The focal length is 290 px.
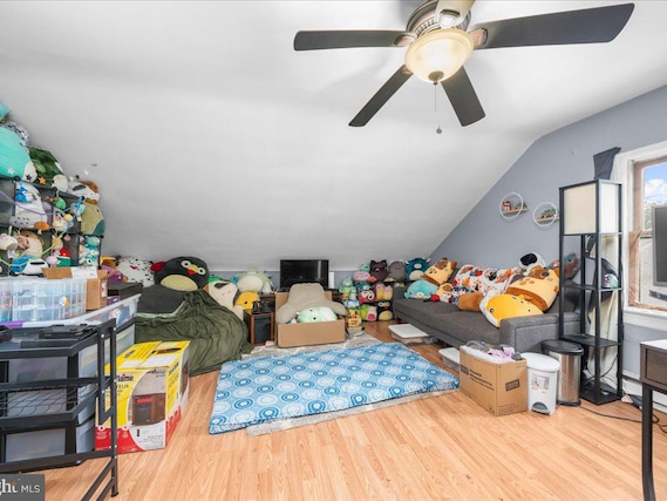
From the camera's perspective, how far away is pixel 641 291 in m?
2.27

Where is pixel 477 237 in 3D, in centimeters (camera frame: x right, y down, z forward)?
(194, -17, 392)

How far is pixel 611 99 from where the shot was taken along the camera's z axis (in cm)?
227

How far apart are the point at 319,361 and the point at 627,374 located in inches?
99.4

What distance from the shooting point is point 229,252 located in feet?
13.5

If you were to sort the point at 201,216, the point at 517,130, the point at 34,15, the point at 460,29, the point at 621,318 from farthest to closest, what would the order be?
the point at 201,216 → the point at 517,130 → the point at 621,318 → the point at 34,15 → the point at 460,29

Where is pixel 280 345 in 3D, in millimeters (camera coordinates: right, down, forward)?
(-608, 1100, 3427)

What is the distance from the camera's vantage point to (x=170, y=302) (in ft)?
11.5

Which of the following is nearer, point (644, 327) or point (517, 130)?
point (644, 327)

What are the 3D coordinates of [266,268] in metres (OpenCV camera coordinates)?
(-1.01, 0.26, 4.48)

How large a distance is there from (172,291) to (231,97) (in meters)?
2.42

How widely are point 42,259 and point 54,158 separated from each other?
848 mm

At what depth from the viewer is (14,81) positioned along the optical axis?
6.59 feet

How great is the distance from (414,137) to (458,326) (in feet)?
6.11

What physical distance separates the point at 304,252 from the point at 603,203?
3310mm

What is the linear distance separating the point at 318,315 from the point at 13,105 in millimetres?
3155

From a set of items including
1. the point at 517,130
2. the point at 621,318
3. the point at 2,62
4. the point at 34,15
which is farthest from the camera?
the point at 517,130

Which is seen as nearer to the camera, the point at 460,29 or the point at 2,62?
the point at 460,29

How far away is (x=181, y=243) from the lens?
3.86 m

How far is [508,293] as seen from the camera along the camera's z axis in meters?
2.77

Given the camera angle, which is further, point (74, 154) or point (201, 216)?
point (201, 216)

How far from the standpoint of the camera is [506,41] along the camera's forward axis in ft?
4.08

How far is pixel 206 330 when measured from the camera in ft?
9.96
